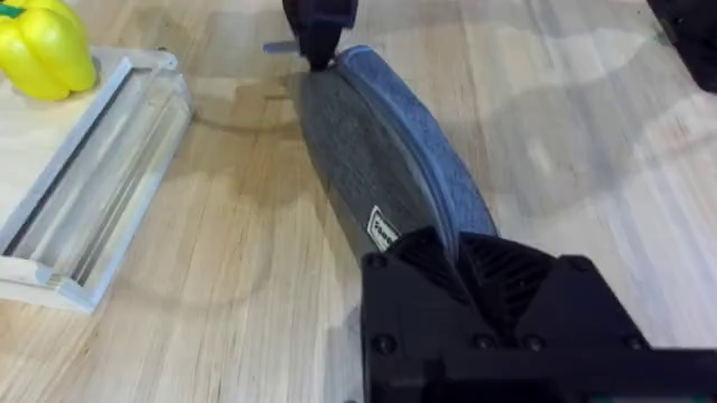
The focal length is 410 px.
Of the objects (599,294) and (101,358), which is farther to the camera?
(101,358)

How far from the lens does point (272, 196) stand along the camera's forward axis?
0.317 metres

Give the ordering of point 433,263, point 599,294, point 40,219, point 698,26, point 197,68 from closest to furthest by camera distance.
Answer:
point 599,294, point 433,263, point 40,219, point 197,68, point 698,26

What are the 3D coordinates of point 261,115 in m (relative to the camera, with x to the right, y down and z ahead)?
(-0.082, -0.079, 0.358)

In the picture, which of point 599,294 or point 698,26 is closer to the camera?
point 599,294

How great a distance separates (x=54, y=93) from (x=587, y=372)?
325mm

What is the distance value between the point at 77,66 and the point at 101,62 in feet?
0.109

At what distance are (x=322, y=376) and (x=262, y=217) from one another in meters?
0.121

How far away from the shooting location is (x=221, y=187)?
31.9 cm

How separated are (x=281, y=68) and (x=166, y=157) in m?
0.138

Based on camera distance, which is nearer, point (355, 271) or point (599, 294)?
point (599, 294)

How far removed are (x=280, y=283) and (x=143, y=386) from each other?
10.1 centimetres

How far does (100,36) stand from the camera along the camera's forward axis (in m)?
0.400

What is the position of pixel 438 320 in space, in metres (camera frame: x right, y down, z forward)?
(0.027, 0.038, 0.133)

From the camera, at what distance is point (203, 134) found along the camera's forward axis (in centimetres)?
34.3

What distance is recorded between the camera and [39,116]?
26.9 centimetres

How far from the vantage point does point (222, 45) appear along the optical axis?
40.1cm

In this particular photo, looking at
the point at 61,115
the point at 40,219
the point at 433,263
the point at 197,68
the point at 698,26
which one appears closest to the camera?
the point at 433,263

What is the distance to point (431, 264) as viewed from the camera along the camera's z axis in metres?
0.163

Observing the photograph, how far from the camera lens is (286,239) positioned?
0.985 ft

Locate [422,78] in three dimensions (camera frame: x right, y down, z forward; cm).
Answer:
(6.5, -12.2, 39.3)

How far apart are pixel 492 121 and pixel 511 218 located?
0.101 m

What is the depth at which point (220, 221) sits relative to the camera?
0.998ft
